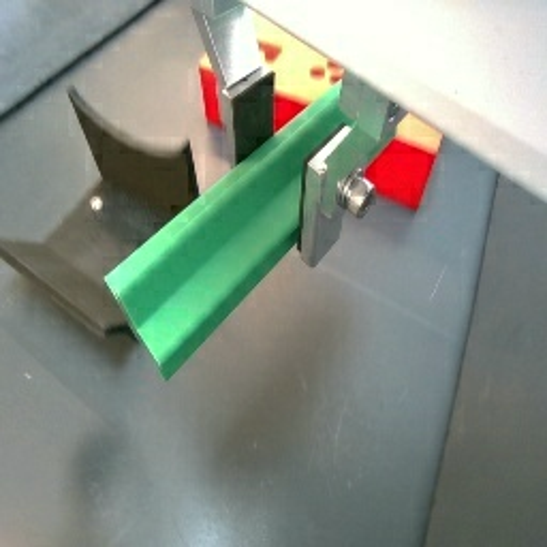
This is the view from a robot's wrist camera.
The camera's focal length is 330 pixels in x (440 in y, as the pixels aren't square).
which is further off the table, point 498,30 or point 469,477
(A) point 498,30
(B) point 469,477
(A)
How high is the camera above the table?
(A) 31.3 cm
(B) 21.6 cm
(B)
